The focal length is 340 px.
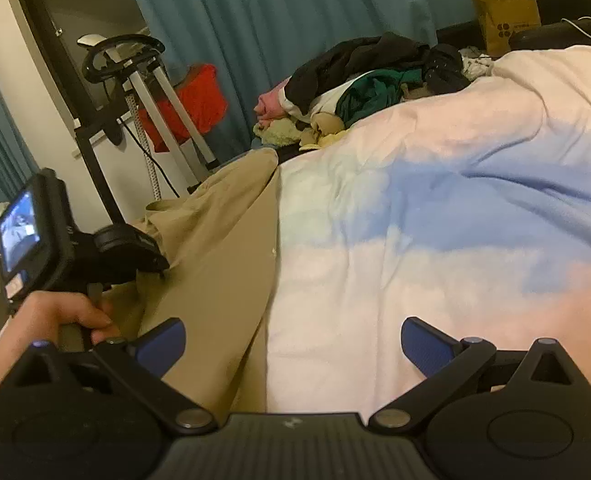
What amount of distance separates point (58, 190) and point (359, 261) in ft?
0.768

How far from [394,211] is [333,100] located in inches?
30.19

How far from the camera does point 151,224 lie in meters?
0.381

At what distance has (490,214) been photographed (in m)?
0.231

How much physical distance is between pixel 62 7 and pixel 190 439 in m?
2.012

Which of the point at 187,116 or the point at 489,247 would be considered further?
the point at 187,116

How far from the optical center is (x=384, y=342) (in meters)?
0.188

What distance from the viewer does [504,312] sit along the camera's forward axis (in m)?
0.164

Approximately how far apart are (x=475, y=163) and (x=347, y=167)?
14.9 centimetres

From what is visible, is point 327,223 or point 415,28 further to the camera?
point 415,28

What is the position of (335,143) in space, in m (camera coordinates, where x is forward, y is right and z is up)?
(0.460, 0.056, 0.134)

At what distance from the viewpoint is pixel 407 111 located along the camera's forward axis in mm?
429

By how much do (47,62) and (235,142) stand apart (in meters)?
1.171

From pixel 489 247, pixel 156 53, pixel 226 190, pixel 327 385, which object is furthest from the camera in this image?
pixel 156 53

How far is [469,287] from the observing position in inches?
7.51

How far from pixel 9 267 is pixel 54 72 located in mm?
1750

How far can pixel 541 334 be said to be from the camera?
0.461 feet

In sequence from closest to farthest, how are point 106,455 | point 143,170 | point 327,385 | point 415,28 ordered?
point 106,455, point 327,385, point 415,28, point 143,170

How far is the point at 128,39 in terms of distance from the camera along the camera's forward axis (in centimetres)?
82.9

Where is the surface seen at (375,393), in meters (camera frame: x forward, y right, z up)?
(0.162, 0.042, -0.080)

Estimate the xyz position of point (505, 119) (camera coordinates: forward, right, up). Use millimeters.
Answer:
(319, 242, 138)

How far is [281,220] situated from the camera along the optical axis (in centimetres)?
35.9

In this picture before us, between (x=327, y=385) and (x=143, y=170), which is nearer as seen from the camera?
(x=327, y=385)
